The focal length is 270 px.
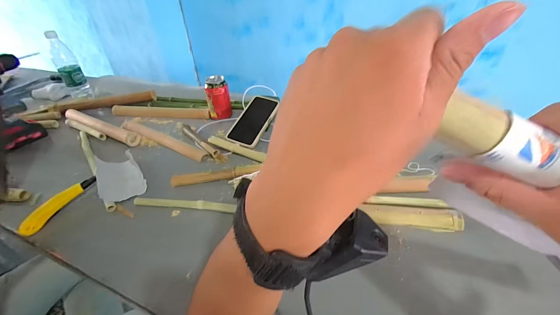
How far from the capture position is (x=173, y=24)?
4.392 feet

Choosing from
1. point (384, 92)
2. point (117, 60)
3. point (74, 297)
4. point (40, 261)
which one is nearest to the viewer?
point (384, 92)

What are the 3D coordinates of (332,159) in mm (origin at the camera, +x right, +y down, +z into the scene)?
(26, 1, 132)

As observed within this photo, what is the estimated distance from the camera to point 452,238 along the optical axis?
1.401ft

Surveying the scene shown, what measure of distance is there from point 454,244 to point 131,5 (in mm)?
1457

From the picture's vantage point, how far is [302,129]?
0.142 m

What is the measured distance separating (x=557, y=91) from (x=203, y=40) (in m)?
1.494

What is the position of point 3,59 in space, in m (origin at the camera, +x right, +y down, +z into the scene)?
(-0.640, -0.227, 0.621)

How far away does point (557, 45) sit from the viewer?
87.0cm

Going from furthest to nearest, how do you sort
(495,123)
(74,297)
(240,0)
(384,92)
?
(240,0), (74,297), (495,123), (384,92)

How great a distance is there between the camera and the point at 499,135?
154 millimetres

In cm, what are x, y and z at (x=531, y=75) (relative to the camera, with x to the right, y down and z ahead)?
(87.9, -28.7, 93.7)

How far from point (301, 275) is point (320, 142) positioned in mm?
85

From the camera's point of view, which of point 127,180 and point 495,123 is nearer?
point 495,123

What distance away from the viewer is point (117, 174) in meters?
0.544

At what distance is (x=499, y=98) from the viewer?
3.312 feet

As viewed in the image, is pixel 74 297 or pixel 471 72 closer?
pixel 74 297

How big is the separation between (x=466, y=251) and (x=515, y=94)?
2.930ft

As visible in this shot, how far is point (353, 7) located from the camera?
1.013m

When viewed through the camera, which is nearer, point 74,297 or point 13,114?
point 13,114

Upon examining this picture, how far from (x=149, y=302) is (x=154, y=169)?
11.38 inches

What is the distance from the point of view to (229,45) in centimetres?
135.3
